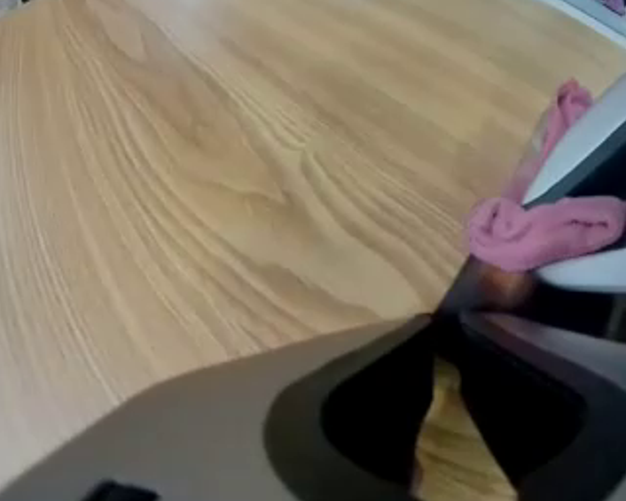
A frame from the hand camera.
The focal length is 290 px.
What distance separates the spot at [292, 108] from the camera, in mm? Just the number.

170

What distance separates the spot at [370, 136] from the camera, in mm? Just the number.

160

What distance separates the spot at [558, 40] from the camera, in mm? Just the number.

261

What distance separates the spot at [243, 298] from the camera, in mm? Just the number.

124

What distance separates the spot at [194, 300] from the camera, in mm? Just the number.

124

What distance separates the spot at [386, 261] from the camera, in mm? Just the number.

127

